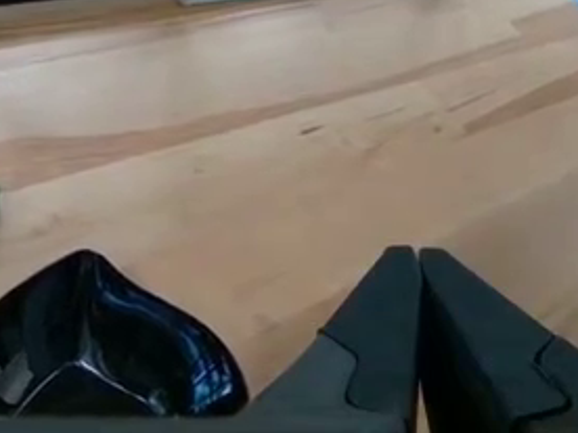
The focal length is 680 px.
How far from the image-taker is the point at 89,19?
0.311 m

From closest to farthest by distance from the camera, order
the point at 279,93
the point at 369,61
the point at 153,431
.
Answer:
1. the point at 153,431
2. the point at 279,93
3. the point at 369,61

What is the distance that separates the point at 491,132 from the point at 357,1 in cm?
11.3

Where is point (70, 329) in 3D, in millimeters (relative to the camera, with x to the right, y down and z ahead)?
(-64, 33, 211)

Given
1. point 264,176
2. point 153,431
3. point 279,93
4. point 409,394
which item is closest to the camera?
point 153,431

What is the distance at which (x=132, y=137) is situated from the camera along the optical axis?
0.916 ft

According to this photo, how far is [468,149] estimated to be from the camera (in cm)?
34.2

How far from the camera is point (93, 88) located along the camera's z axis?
0.287 m

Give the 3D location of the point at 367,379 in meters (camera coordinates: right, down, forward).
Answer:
(0.008, 0.015, 0.065)

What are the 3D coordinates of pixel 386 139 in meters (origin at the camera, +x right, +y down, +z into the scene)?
(0.048, -0.038, 0.327)

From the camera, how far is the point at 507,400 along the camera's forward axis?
2.43 inches

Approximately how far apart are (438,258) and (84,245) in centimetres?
17.1

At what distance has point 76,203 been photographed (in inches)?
9.97

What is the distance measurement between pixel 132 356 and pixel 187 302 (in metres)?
0.035

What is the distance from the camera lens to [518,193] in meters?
0.334

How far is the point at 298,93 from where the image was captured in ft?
1.071

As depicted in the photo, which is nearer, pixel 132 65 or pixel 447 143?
pixel 132 65

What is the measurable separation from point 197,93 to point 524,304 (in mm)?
172

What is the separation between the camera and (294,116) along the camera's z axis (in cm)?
31.6

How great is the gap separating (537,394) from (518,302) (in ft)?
0.798

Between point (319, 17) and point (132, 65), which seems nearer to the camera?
point (132, 65)

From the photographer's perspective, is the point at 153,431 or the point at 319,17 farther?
the point at 319,17

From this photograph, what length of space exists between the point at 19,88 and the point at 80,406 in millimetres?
133
